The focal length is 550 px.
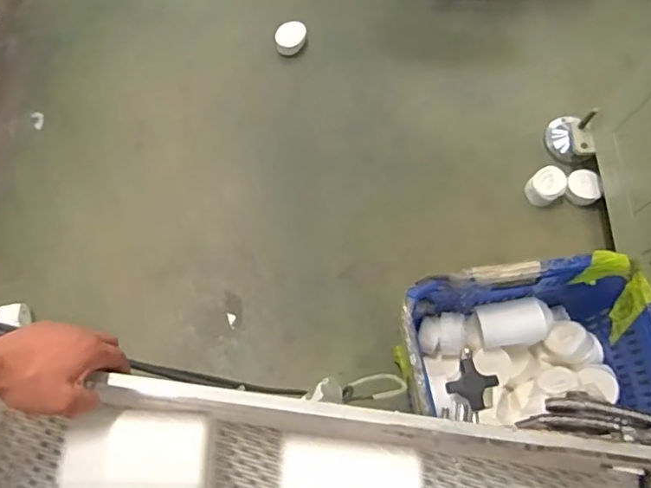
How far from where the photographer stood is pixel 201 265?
1.50 metres

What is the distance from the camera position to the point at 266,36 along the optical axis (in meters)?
1.81

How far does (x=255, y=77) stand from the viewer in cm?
174.7

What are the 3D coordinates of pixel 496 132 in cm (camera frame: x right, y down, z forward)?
(50.7, -33.0, 163.5)

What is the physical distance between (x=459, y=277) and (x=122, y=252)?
927 millimetres

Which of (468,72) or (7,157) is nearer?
(7,157)

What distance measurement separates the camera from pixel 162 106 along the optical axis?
169.6 centimetres

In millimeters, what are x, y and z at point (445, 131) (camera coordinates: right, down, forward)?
(351, -332, 1612)

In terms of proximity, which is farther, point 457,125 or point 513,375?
point 457,125

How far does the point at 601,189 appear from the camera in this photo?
1.52m

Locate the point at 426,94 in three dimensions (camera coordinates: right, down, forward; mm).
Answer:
(310, -460, 1689)

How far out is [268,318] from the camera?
142.5cm

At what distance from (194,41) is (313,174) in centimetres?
62.7

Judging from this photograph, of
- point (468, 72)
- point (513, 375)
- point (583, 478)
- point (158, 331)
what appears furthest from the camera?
point (468, 72)

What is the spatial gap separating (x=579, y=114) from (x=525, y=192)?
33.0cm

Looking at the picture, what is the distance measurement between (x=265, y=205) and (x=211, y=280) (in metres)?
0.27

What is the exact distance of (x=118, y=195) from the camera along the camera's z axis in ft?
5.17

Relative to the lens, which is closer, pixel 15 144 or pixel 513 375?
pixel 513 375

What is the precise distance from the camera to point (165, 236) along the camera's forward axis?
1536 mm

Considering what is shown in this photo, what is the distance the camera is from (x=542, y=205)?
1558mm

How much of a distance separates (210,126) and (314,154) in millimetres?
339

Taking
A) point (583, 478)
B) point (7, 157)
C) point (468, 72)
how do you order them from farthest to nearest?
point (468, 72), point (7, 157), point (583, 478)

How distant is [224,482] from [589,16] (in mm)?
1796
